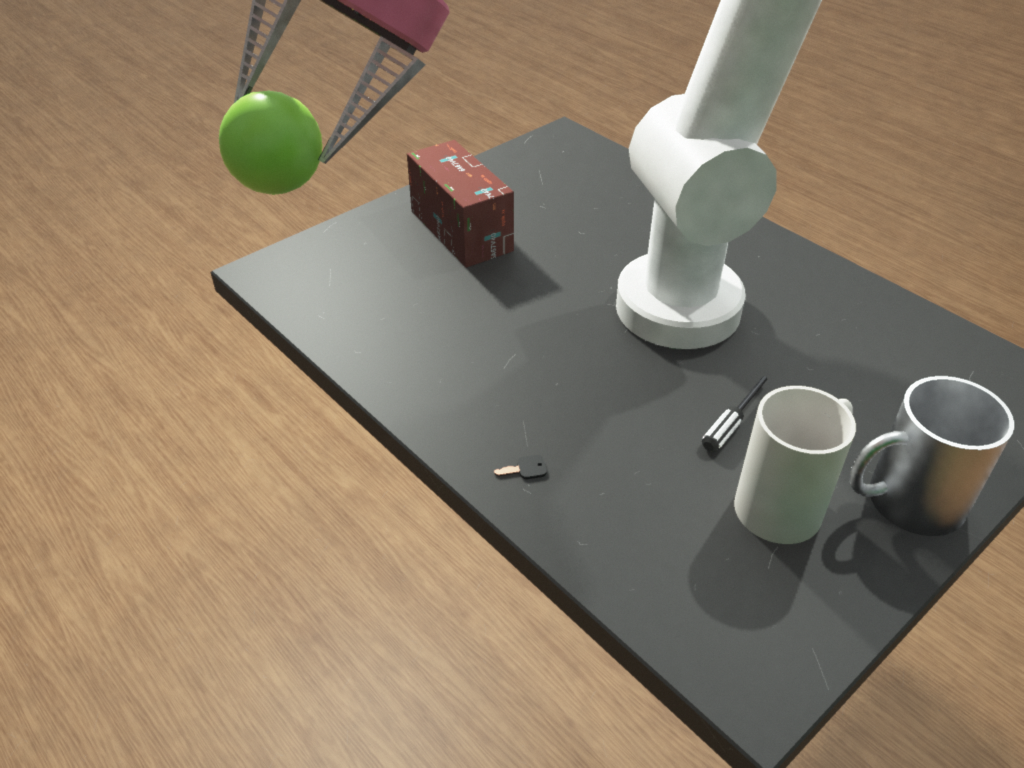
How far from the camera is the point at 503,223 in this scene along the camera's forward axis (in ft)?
3.31

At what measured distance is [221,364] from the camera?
2.26 meters

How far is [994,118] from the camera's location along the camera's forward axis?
10.493 feet

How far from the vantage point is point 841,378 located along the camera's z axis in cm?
88.9

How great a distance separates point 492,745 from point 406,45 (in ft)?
4.05

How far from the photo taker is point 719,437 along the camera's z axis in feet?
2.66

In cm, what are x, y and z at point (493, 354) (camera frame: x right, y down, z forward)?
(-1.8, -2.9, 91.3)

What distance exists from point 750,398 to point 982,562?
126.3 cm

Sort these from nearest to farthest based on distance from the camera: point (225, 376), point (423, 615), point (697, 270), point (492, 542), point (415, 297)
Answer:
point (492, 542), point (697, 270), point (415, 297), point (423, 615), point (225, 376)

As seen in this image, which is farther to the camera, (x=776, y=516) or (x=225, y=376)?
(x=225, y=376)

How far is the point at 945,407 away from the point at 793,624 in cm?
22.5

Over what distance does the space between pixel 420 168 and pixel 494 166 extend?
0.17 meters

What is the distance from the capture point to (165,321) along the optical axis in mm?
2381

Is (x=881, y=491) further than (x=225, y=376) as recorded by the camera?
No

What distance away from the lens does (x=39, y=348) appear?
230.3 cm

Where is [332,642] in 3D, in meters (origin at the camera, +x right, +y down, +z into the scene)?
(-0.331, 0.476, 1.703)

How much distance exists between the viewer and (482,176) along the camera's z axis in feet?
3.31
